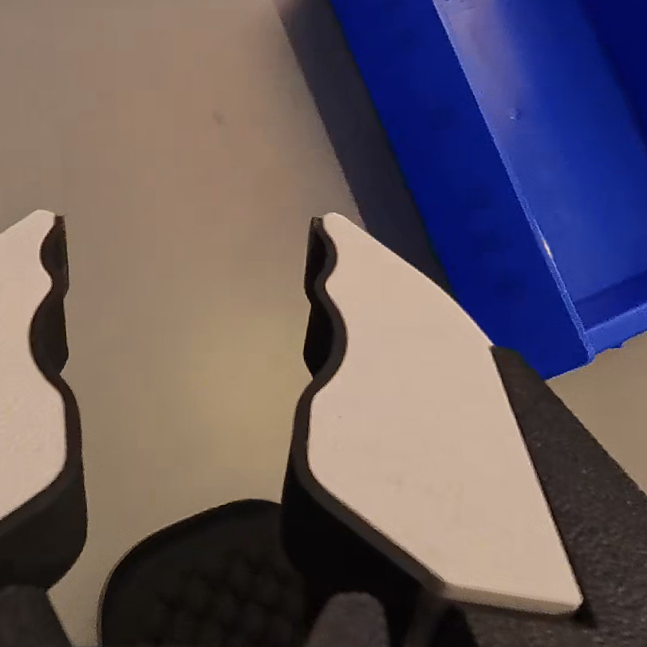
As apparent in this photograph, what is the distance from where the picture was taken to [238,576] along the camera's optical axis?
34.1 centimetres

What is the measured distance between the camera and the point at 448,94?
33.7 cm

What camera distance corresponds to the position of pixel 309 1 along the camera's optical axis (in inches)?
15.89

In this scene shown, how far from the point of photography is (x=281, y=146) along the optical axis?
1.274 ft

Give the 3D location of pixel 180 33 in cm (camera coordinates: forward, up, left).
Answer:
(36.9, 17.9, 8.9)

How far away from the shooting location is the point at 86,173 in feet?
1.12

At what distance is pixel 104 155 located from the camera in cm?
34.5

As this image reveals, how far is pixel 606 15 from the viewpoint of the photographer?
47.3cm

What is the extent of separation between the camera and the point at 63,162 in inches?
13.22

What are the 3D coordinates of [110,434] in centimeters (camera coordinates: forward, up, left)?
(33.7, -5.9, 11.8)

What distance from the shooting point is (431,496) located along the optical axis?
7.7 centimetres
